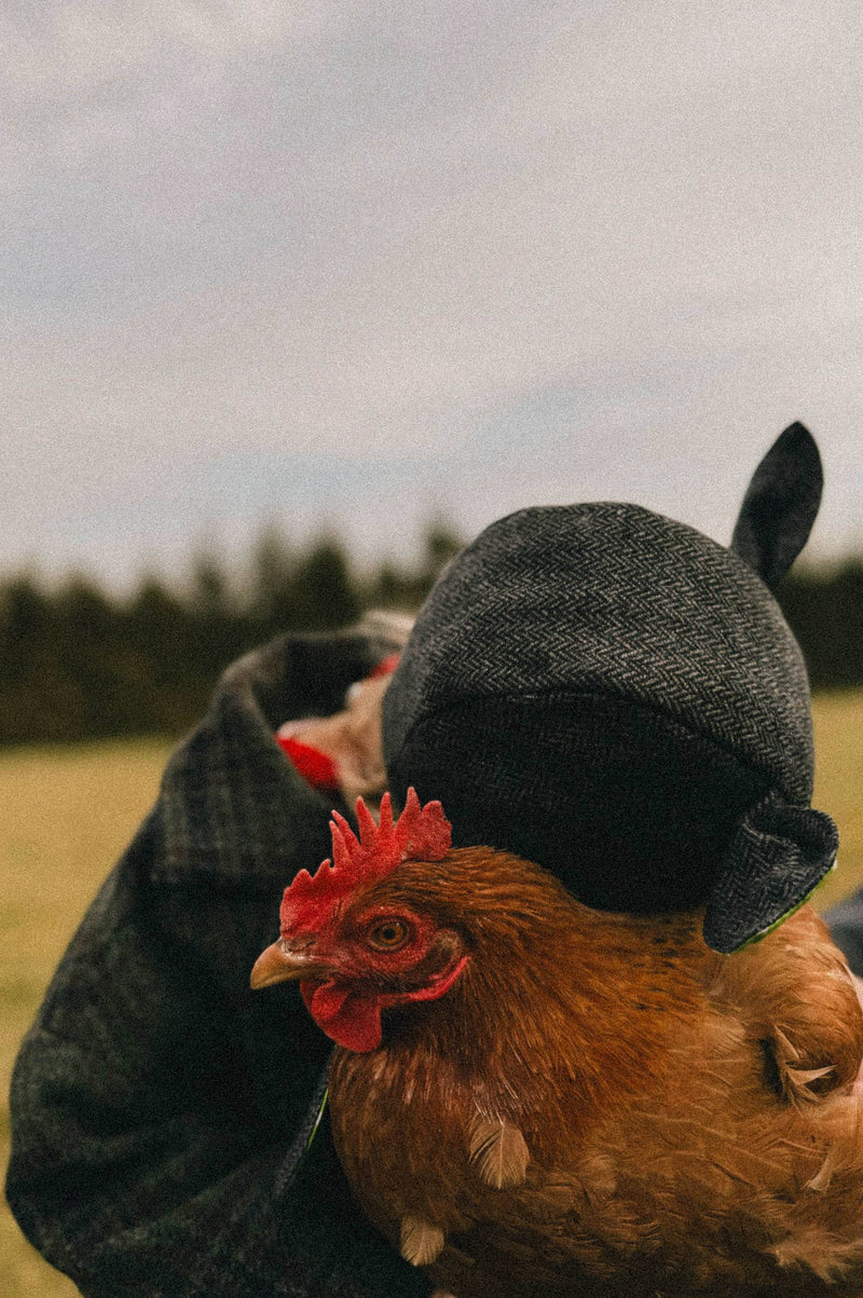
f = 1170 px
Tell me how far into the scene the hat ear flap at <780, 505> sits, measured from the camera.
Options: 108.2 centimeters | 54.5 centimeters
54.5 centimeters
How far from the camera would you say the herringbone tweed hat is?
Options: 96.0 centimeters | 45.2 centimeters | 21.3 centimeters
45.2 centimeters
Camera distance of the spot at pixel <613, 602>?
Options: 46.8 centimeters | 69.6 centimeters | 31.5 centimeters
46.8 centimeters
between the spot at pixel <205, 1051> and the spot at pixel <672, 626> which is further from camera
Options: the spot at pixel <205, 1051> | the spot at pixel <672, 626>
the spot at pixel <205, 1051>
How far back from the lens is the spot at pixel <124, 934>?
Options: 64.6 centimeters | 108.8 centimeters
64.6 centimeters
